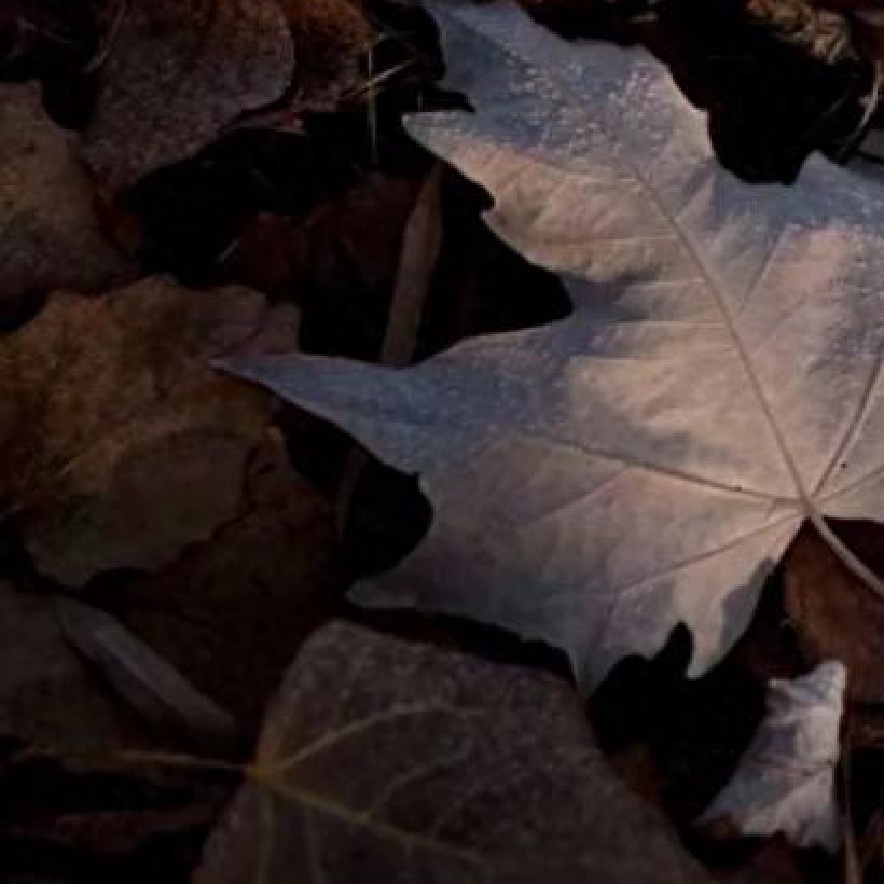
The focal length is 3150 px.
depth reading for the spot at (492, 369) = 41.0 cm
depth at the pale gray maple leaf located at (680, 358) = 41.2 cm
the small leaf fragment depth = 40.2 cm
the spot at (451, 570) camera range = 40.4 cm
